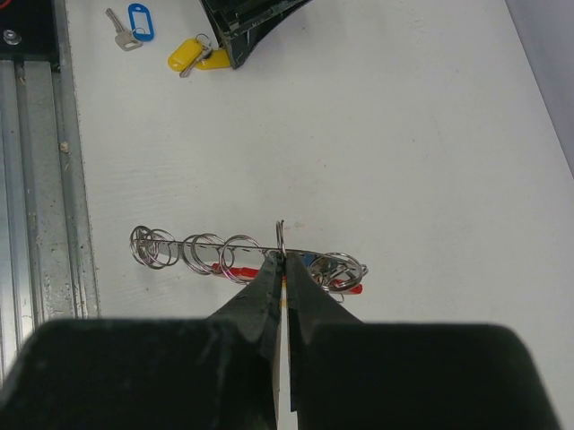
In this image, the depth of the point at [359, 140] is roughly 44.1 cm.
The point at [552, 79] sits 59.2 cm from the camera.
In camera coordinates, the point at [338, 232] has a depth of 39.9 cm.
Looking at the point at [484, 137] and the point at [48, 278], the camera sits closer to the point at [48, 278].
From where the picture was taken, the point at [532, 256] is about 49.0 cm away.
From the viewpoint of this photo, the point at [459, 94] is 52.6 cm away.
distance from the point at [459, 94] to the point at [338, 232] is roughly 31.5 cm
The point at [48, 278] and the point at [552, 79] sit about 77.8 cm from each other.
